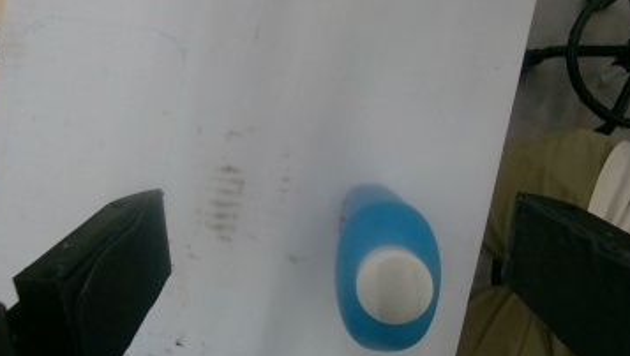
Determine whether pixel 4,81 is located at a distance greater than 62 cm from the camera.
no

Pixel 329,108 — depth in cm? Answer in a sentence.
I'd say 35.5 cm.

Measure how much further back pixel 604,80 is relative to pixel 382,233. I need it in cm. Tell me briefly.
Close to 73.3 cm.

